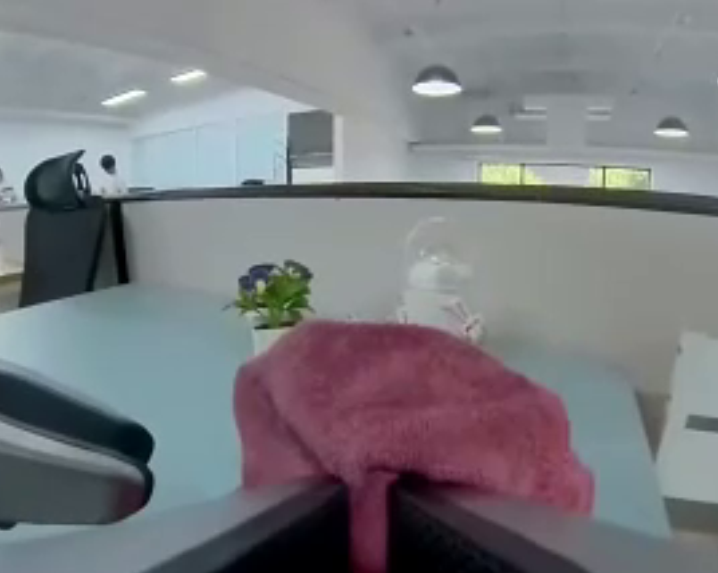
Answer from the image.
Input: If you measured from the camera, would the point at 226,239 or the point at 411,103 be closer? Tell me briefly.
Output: Closer: the point at 226,239
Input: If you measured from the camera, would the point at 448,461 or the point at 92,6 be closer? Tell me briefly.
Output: Closer: the point at 448,461
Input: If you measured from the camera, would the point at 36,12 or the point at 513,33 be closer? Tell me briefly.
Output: Closer: the point at 36,12
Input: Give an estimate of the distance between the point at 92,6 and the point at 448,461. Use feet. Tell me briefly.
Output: Roughly 12.3 feet.
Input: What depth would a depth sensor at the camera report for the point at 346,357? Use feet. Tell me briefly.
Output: The depth is 0.4 feet.
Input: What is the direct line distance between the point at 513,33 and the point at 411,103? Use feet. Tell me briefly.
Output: Somewhere around 6.9 feet.
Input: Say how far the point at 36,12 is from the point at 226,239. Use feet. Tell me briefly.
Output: Just about 9.6 feet.
